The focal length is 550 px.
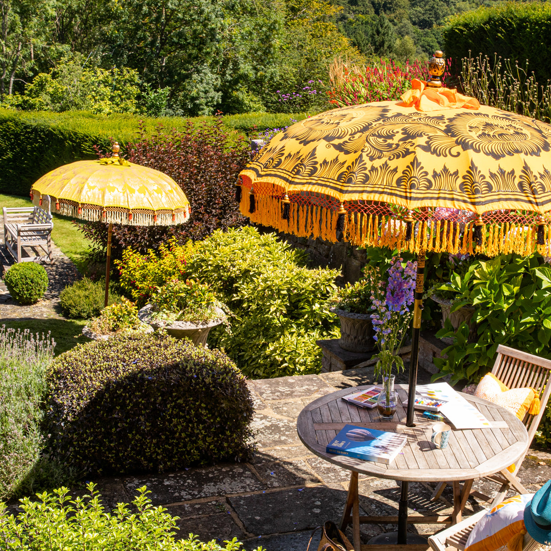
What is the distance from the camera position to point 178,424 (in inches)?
153

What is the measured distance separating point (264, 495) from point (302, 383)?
1992 millimetres

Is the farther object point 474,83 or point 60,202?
point 474,83

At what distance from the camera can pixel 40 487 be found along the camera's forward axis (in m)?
3.56

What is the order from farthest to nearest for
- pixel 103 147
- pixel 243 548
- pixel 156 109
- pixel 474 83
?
pixel 156 109 → pixel 103 147 → pixel 474 83 → pixel 243 548

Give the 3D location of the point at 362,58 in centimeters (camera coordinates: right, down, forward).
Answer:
(461, -1145, 2914)

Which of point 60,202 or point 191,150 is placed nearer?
point 60,202

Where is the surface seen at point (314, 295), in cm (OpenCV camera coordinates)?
(51, 27, 733)

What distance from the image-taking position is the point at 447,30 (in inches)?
480

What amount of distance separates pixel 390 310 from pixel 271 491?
60.9 inches

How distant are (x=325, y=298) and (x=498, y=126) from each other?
513 centimetres

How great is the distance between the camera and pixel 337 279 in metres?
8.45

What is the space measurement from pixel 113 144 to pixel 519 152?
16.6 ft

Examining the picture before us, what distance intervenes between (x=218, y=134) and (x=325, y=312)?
476cm

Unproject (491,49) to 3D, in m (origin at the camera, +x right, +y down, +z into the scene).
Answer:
(4.35, -4.56, 11.13)

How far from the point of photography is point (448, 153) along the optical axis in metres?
2.21

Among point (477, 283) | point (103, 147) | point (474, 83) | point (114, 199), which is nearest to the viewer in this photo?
point (477, 283)

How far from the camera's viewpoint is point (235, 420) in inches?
158

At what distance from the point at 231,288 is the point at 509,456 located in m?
5.13

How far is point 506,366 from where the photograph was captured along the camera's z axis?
12.9 feet

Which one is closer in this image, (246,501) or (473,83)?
(246,501)

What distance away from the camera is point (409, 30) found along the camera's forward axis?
52.6m

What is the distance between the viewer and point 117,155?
641 cm
